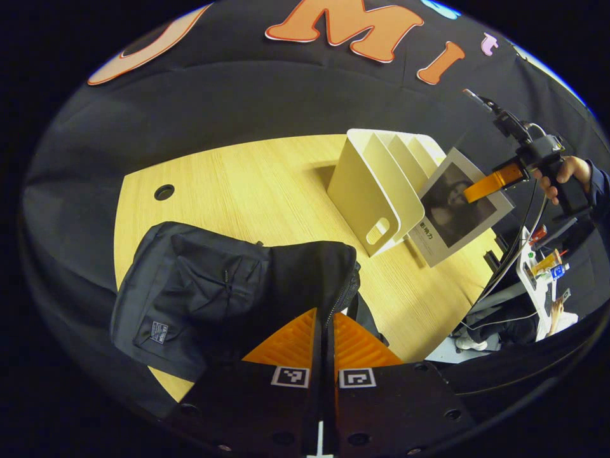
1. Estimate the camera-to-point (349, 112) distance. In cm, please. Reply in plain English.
In this image, the depth of point (349, 112) is roughly 57.3 centimeters.
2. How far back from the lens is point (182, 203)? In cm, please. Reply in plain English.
From where the picture was taken, point (182, 203) is about 43.5 centimeters away.
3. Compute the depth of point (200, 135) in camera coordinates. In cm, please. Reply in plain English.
In this image, the depth of point (200, 135) is roughly 45.7 centimeters.
